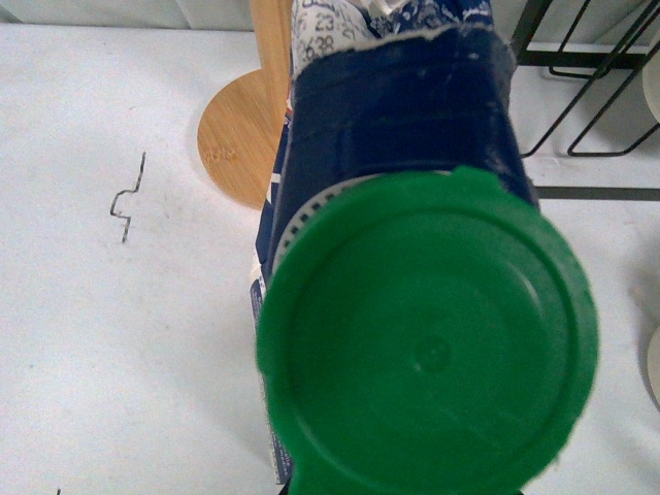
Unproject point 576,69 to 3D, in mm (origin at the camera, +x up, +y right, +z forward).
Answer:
(146, 196, 324)

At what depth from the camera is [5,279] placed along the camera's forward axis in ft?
0.826

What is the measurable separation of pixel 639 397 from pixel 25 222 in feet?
1.267

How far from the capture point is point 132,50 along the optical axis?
1.113 ft

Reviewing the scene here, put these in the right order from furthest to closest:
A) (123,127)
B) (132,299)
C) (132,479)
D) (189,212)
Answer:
(123,127) > (189,212) > (132,299) > (132,479)

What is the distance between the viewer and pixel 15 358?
0.231m

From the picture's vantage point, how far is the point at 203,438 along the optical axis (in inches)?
8.39

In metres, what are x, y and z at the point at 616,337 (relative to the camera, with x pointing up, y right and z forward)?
(-0.049, 0.166, 0.237)

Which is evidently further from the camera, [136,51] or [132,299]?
[136,51]

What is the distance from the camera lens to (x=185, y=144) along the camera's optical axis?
0.298 m

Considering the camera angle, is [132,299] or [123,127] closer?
[132,299]

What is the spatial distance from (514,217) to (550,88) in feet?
1.070

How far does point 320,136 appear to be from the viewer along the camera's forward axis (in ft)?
0.207

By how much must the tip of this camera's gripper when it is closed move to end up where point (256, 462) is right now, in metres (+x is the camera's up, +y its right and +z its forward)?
(-0.085, -0.046, 0.107)

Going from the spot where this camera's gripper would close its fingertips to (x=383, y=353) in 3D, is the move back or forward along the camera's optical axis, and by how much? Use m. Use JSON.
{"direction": "back", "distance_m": 0.044}

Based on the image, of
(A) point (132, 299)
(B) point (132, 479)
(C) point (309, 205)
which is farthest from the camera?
(A) point (132, 299)

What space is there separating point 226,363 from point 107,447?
0.235 feet

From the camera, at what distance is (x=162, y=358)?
23.1 cm

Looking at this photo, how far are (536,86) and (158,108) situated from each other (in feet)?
0.961

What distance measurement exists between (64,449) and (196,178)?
17.6 cm

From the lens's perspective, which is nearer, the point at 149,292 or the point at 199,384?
the point at 199,384

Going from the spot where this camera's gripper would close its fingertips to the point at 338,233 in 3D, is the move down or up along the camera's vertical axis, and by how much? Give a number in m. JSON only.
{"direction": "up", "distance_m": 0.024}

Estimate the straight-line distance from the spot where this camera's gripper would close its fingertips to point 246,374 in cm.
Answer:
14.5

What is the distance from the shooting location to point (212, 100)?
29.6cm

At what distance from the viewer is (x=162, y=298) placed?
0.247 m

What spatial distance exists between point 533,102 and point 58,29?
0.397 m

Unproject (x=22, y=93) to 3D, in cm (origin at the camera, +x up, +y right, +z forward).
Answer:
(12.6, -24.1, 31.9)
